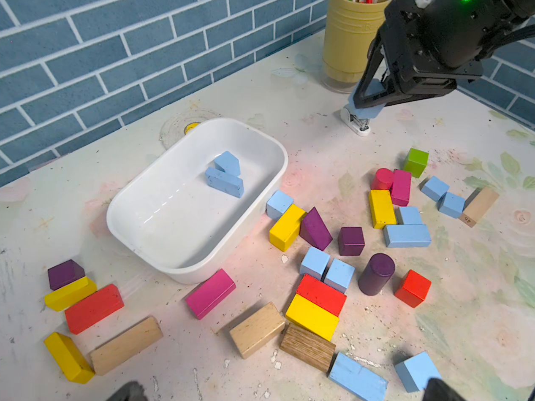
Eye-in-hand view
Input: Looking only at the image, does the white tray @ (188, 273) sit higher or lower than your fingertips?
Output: Higher.
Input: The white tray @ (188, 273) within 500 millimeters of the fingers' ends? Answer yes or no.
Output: Yes.
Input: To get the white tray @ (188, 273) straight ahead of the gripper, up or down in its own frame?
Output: Down.
